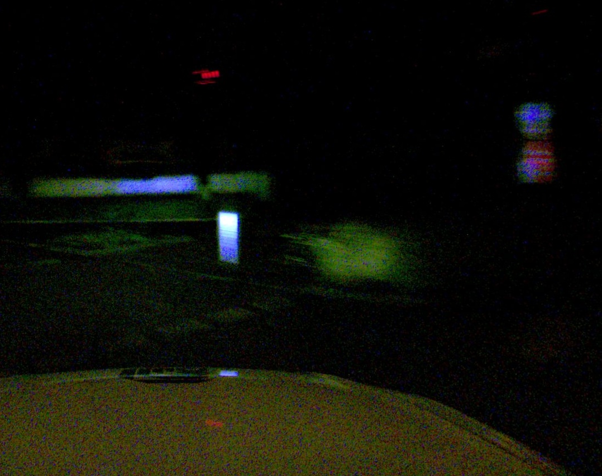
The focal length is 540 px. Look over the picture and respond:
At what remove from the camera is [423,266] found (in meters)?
6.83

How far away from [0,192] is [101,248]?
1865cm

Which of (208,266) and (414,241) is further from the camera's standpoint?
(208,266)

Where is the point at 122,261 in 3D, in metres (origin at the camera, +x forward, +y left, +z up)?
(8.48, 2.87, -0.42)

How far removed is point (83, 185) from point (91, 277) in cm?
1967

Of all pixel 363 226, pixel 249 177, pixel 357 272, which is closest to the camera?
pixel 357 272

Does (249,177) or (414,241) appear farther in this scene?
(249,177)

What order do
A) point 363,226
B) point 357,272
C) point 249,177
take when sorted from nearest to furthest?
point 357,272, point 363,226, point 249,177

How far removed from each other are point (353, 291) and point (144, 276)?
279cm

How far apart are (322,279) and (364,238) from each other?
1038 mm

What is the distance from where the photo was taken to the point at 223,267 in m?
8.11

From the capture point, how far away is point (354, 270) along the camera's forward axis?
7060mm

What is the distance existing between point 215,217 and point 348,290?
9479 mm

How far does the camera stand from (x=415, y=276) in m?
6.82

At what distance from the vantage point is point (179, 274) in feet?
25.3

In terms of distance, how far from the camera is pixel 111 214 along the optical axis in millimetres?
14907

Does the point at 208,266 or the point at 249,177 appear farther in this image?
the point at 249,177

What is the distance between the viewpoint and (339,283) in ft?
22.7

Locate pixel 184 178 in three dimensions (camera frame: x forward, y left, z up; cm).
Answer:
(2686, 589, 287)

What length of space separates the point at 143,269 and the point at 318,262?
268 centimetres

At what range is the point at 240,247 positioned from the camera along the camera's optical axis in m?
10.1

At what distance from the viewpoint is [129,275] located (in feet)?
24.6

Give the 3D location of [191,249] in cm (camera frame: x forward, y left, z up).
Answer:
(980, 200, -23)
